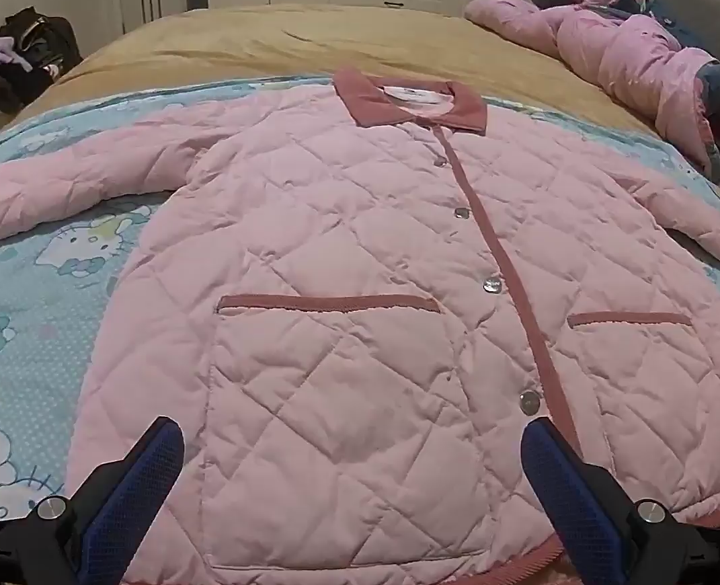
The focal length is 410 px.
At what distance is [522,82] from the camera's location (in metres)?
0.819

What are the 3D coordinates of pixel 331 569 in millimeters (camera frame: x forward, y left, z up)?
(165, 13, -131)

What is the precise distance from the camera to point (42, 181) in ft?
1.092

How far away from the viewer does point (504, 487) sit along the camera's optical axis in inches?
7.58

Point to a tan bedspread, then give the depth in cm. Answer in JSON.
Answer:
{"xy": [282, 42], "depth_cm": 87.9}

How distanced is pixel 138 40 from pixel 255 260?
1182 millimetres

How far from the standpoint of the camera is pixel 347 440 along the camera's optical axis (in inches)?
7.83

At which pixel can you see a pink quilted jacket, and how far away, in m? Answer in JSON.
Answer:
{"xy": [350, 284], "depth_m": 0.273}

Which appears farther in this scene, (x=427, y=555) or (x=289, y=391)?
(x=289, y=391)

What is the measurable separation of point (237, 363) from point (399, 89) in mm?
516

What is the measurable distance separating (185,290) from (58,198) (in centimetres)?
22.3

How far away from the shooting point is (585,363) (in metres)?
0.245

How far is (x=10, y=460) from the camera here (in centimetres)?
17.8

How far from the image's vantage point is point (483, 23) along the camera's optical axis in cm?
140.2

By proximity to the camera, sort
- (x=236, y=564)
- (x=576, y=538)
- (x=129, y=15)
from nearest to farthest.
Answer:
(x=576, y=538), (x=236, y=564), (x=129, y=15)

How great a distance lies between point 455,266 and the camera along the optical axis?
303 millimetres

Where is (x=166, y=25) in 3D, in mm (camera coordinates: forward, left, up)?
(1112, 667, 944)

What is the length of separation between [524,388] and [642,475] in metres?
0.097
